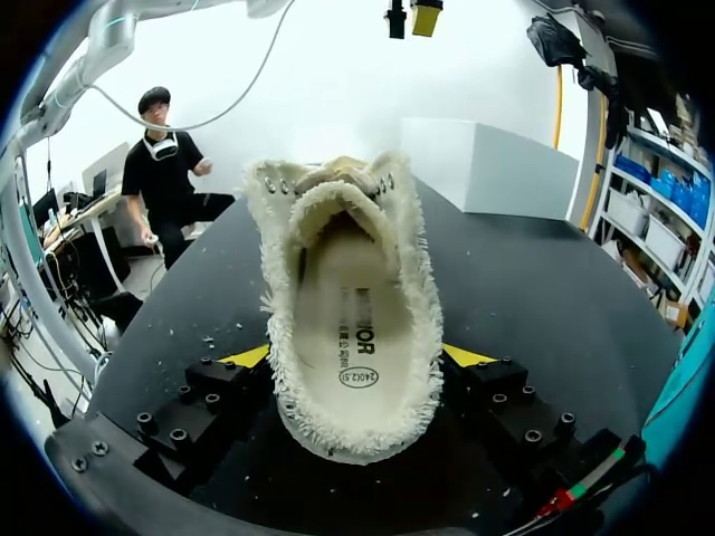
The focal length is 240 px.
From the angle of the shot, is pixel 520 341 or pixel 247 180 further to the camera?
pixel 520 341

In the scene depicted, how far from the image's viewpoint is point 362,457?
6.2 cm

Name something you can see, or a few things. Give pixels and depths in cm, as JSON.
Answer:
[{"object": "printed insole", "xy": [352, 324], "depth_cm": 11.8}]

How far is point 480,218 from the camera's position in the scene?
31.8cm

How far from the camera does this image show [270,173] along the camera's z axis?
125 mm

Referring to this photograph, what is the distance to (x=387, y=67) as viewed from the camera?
40.34 inches

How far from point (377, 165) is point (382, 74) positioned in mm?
1410

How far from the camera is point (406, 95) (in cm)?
113.3

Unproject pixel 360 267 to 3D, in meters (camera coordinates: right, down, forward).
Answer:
(0.001, 0.001, 0.135)

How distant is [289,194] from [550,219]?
1.568ft

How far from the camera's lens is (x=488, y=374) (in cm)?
6.8

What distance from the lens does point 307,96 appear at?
111.6 centimetres

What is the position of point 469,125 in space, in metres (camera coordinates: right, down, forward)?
(0.160, -0.202, 0.271)

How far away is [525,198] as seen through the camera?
323 mm

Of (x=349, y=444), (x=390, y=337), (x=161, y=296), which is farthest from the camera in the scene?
(x=161, y=296)

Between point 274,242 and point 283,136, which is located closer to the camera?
point 274,242

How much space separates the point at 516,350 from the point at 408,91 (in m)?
1.494

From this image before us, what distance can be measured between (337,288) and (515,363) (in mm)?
97
